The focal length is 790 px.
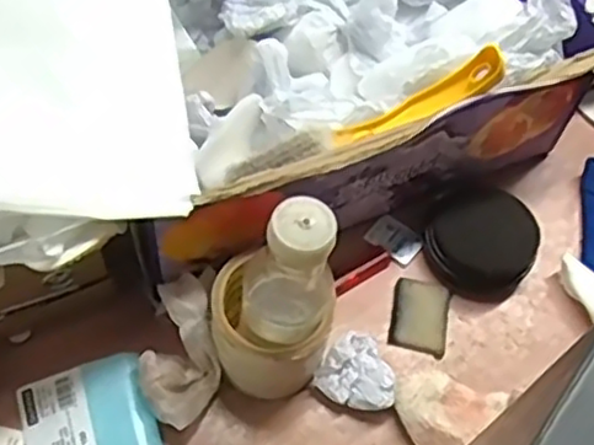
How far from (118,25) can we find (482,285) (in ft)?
1.15

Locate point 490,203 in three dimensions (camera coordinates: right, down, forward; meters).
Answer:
(0.162, -0.016, 0.663)

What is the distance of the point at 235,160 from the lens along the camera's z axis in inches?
25.18

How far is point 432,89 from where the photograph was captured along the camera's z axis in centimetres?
60.1

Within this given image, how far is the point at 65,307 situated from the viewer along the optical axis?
61.7 cm

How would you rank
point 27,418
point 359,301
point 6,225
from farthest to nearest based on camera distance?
1. point 359,301
2. point 27,418
3. point 6,225

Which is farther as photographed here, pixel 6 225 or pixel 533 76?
pixel 533 76

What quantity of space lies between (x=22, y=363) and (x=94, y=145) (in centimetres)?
19.4

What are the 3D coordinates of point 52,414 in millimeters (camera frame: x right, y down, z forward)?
(-180, 141, 576)

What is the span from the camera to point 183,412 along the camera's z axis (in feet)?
1.86

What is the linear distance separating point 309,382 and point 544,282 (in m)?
0.23

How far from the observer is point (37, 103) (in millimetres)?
538

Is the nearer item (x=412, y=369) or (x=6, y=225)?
(x=6, y=225)

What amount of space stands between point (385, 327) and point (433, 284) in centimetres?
5.5

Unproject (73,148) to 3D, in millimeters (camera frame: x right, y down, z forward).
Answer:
(-148, -49, 517)

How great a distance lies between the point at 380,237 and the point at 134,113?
24.8cm

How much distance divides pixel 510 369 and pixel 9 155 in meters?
0.41

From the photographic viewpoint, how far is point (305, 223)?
462 mm

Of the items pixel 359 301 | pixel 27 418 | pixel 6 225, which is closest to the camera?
pixel 6 225

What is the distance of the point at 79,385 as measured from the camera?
583 mm

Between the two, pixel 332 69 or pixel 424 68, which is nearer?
pixel 424 68

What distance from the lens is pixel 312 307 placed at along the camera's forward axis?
0.56 metres

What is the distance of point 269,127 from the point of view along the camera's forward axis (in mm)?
667
